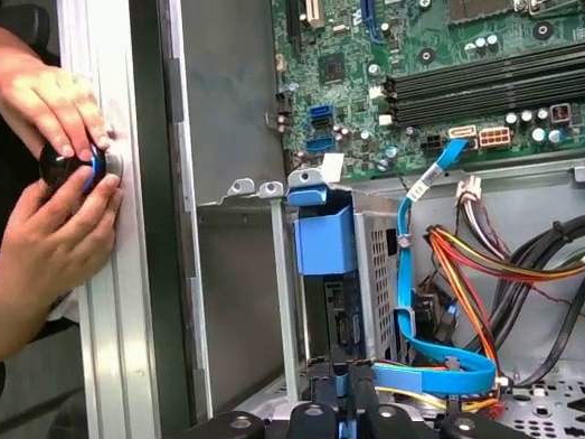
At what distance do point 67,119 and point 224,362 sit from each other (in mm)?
300

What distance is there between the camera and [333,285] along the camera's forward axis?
200mm

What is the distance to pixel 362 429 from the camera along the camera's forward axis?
116 mm

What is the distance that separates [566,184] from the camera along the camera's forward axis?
0.286 metres

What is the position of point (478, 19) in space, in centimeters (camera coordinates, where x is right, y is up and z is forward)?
(12.7, 13.7, 29.7)

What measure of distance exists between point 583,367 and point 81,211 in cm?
43.3

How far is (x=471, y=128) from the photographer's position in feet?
0.967

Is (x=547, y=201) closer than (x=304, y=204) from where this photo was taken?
No

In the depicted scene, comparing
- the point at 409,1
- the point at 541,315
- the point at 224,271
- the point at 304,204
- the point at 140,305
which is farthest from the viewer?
the point at 140,305

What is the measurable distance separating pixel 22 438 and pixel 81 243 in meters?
1.227

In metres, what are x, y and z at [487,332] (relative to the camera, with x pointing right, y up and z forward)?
(0.110, -0.063, 0.244)

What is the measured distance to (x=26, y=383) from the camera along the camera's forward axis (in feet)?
4.415

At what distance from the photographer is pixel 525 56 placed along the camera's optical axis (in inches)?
11.08

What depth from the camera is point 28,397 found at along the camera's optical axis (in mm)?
1333

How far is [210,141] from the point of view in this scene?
0.280 metres

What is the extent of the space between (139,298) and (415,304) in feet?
0.931

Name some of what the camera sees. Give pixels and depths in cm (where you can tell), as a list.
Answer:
- blue data cable (405, 282)
- disk (324, 305): 20.3 cm

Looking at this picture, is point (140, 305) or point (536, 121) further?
point (140, 305)
